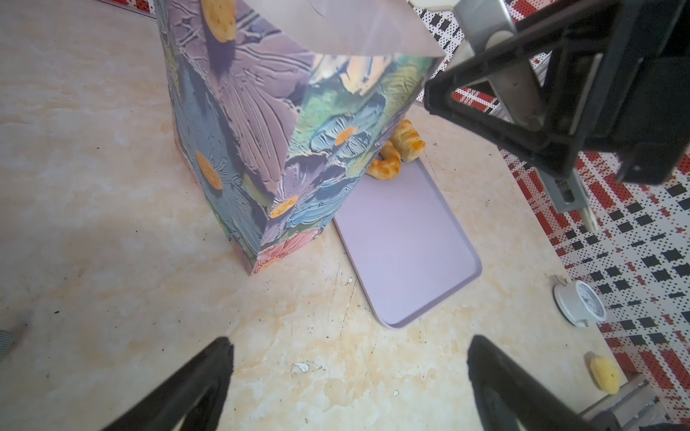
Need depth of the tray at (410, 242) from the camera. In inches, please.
Approx. 16.9 inches.
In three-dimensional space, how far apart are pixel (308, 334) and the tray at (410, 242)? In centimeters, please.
Approx. 22.7 centimeters.
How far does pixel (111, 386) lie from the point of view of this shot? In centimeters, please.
Approx. 21.1 centimeters.
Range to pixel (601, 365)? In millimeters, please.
Approx. 465 millimeters.
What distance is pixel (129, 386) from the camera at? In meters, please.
Approx. 0.215 meters.
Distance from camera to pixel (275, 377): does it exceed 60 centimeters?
No.
